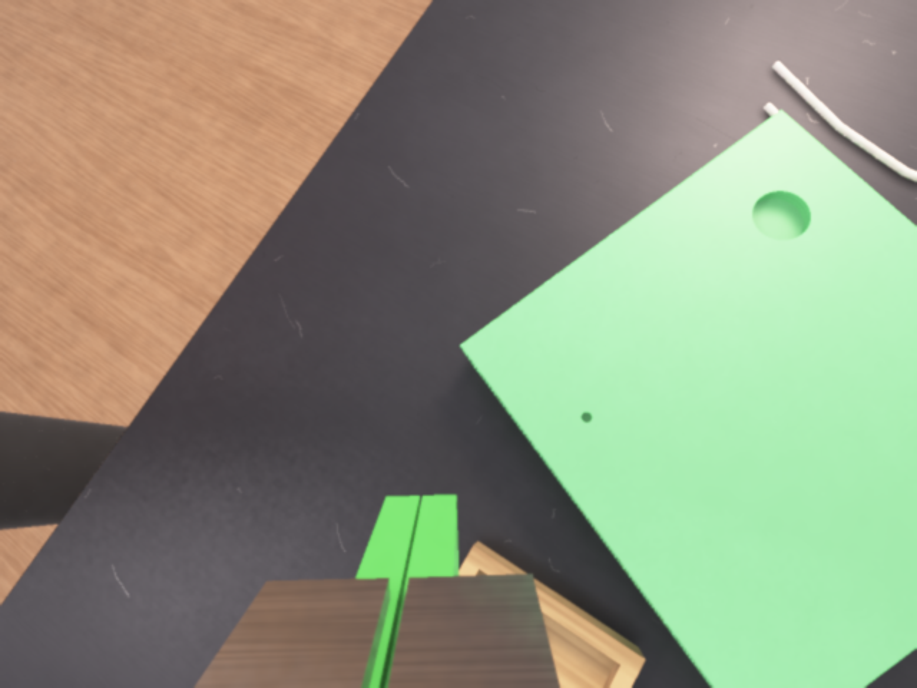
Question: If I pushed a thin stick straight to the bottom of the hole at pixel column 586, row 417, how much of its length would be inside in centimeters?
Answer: 0.3 centimeters

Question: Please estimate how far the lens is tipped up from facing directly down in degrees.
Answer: 17 degrees

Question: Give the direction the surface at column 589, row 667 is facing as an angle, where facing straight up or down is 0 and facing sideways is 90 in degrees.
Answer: 0 degrees

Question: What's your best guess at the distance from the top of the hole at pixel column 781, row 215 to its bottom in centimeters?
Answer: 0.6 centimeters

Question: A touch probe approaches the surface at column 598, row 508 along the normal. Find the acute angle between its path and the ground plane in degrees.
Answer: 90 degrees

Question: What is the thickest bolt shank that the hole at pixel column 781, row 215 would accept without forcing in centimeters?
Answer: 2.1 centimeters

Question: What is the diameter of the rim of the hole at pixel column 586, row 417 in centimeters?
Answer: 0.4 centimeters

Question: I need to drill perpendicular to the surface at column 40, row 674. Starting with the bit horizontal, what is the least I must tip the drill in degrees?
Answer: 90 degrees

